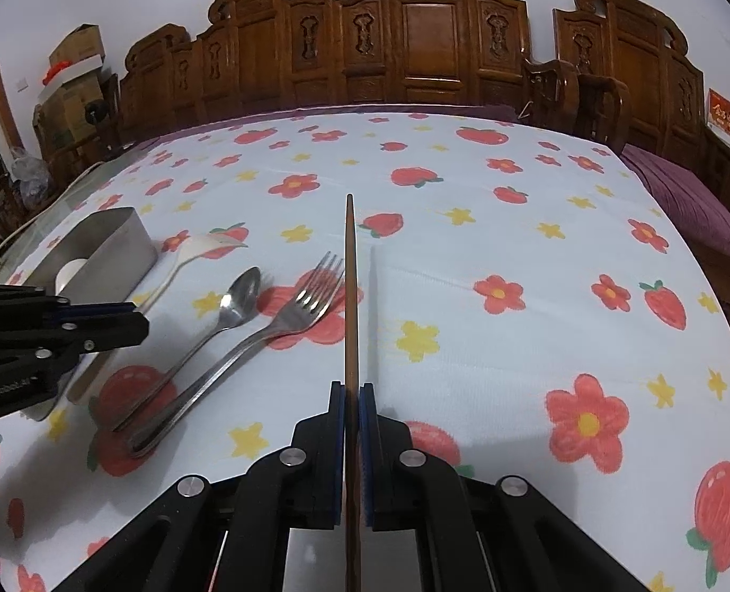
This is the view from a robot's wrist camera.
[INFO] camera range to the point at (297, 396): 16.0 cm
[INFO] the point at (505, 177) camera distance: 31.5 cm
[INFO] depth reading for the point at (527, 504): 5.6 cm
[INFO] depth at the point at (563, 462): 11.9 cm
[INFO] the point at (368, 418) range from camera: 9.6 cm
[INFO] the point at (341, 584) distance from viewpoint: 9.3 cm
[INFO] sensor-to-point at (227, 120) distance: 115.8 cm
